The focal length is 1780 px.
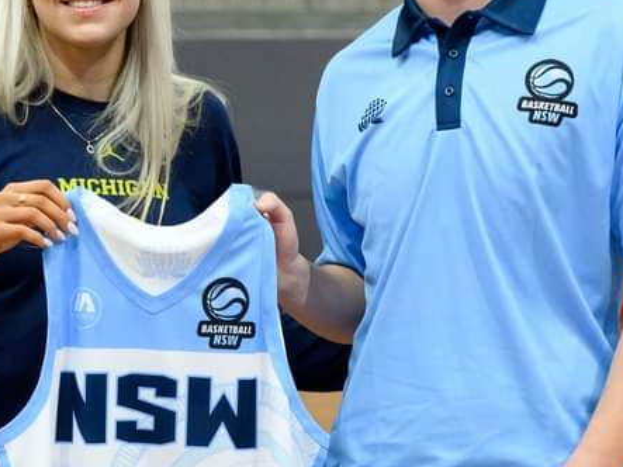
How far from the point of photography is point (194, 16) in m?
14.7

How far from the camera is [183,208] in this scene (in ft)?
8.20

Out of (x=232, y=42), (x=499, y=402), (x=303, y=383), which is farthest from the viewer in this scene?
(x=232, y=42)

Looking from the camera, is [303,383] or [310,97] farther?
[310,97]

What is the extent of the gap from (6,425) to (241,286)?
1.19ft

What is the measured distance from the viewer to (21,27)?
2.46 meters

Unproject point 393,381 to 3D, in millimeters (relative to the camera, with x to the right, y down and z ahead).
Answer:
(100, 183, 2203)

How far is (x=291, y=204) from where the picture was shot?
553 inches

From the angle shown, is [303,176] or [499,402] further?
[303,176]

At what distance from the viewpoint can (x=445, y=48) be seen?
7.32 ft

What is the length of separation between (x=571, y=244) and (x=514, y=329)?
0.42ft

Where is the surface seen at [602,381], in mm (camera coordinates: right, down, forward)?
(357, 182, 2197)

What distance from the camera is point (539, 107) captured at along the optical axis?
216cm

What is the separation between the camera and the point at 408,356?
86.3 inches

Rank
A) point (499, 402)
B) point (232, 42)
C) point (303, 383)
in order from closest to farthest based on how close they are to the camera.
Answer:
1. point (499, 402)
2. point (303, 383)
3. point (232, 42)

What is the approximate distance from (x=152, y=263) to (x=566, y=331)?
1.90 feet

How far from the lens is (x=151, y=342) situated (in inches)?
94.8

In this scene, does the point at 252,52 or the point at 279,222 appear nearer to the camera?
the point at 279,222

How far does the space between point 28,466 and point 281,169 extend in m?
12.2

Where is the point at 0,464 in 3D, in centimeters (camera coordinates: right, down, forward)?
(-41, 30, 233)

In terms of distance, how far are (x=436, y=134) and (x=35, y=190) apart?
0.53 metres

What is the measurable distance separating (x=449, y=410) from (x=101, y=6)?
75 centimetres

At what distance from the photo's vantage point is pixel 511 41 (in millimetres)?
2205
